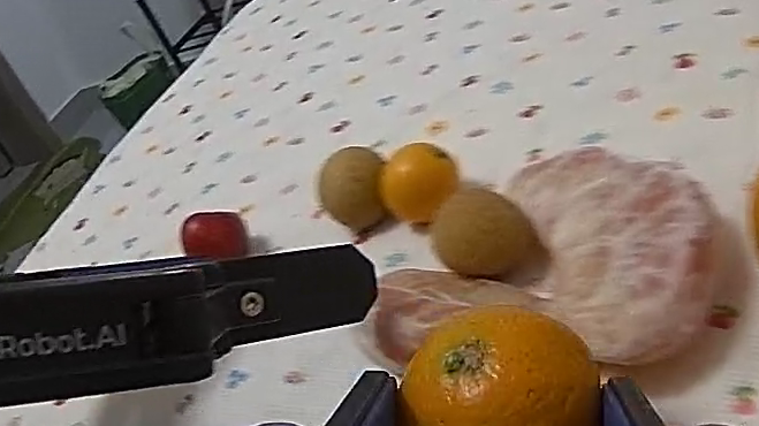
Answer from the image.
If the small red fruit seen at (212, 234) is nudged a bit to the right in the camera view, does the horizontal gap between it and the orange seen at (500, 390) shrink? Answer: yes
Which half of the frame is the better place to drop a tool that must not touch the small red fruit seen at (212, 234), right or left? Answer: right
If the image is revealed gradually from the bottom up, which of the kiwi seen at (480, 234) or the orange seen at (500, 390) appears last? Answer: the kiwi
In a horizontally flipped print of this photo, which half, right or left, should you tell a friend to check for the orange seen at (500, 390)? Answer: left
